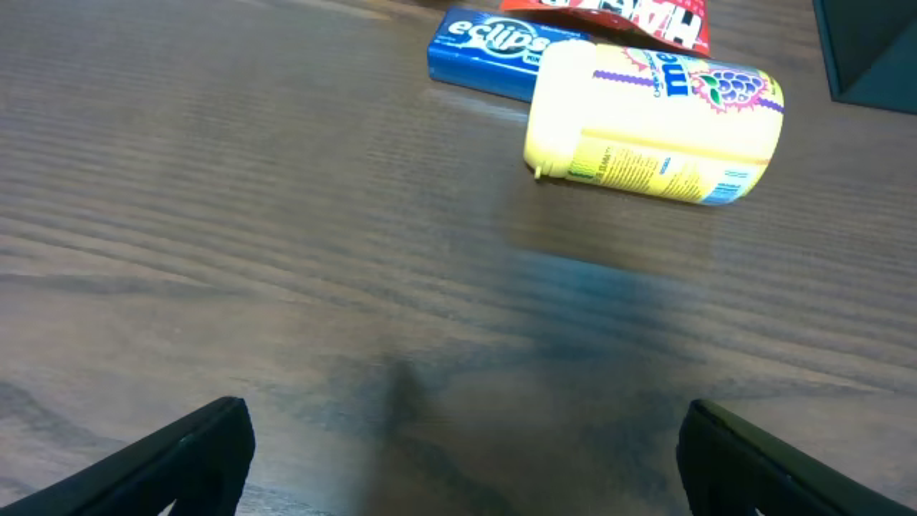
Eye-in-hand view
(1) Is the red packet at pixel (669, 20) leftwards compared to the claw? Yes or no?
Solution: No
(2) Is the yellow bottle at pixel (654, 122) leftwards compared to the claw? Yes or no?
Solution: No
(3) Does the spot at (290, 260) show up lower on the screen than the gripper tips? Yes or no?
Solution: No.
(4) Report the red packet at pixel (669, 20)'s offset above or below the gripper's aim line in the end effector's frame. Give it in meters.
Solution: In gripper coordinates, the vertical correction needed to align with the red packet at pixel (669, 20) is 0.078 meters up.
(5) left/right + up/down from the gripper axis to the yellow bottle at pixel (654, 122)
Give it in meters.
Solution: Move the gripper 0.072 meters right and 0.041 meters up.
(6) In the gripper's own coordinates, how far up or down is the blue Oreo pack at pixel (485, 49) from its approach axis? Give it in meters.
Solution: The gripper should go 0.064 meters up.
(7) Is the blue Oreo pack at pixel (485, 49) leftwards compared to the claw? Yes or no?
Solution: No
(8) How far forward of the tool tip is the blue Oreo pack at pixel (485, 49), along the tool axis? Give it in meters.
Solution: Approximately 0.181 meters.
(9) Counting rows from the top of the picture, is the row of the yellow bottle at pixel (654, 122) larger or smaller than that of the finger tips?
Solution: The row number is smaller for the yellow bottle at pixel (654, 122).
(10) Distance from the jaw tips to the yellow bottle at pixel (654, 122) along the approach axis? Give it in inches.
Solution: It's 4.3 inches.
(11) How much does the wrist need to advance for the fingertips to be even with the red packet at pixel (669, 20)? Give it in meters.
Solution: 0.206 meters or so.
